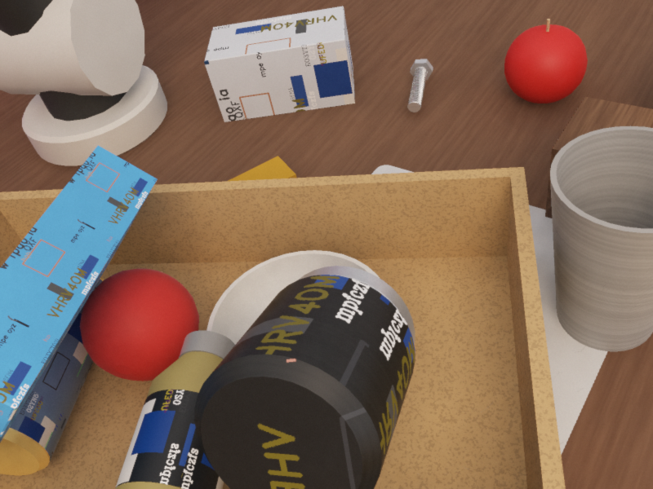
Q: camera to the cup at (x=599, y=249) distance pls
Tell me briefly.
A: The depth of the cup at (x=599, y=249) is 31.7 cm.
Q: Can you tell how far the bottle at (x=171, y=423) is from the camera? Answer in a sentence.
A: The camera is separated from the bottle at (x=171, y=423) by 30.9 cm.
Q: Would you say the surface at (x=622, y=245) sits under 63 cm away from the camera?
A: Yep.
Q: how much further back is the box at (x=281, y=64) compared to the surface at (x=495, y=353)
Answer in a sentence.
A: The distance from the camera to the box at (x=281, y=64) minus the distance to the surface at (x=495, y=353) comes out to 18.9 cm.
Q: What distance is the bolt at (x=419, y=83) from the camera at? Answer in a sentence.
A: The bolt at (x=419, y=83) lies at roughly 59.0 cm from the camera.
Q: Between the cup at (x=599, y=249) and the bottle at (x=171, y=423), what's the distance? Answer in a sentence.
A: As the crow flies, the cup at (x=599, y=249) to the bottle at (x=171, y=423) is 22.5 cm.
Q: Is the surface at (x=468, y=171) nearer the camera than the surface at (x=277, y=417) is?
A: Nope.
